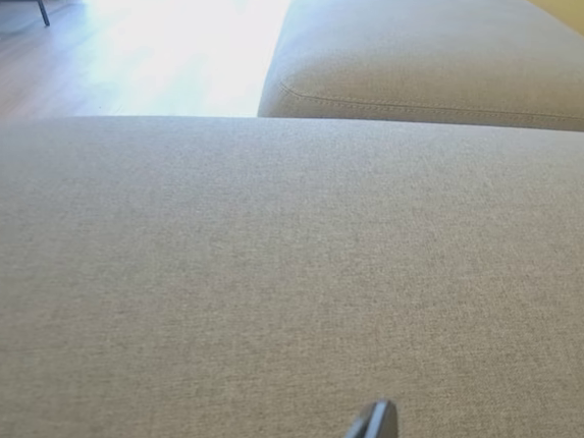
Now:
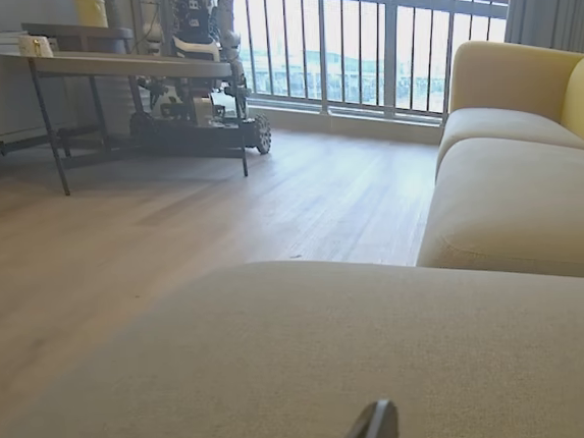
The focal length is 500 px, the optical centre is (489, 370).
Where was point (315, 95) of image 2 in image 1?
out of view
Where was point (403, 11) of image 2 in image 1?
out of view
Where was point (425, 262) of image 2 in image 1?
[267, 111]
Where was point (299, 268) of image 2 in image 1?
[47, 130]
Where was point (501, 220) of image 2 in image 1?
[360, 55]
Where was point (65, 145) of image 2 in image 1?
out of view
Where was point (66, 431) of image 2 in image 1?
out of view
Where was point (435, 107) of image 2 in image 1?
out of view
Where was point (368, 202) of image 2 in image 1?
[212, 51]
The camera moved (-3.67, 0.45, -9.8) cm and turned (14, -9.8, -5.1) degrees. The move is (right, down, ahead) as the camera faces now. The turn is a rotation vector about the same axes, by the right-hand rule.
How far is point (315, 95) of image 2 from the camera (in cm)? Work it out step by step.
Match in image 1: out of view, so can't triangulate
Depth ≈ 358.1 cm
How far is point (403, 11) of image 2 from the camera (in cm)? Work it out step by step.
Match in image 1: out of view, so can't triangulate
Depth ≈ 336.9 cm
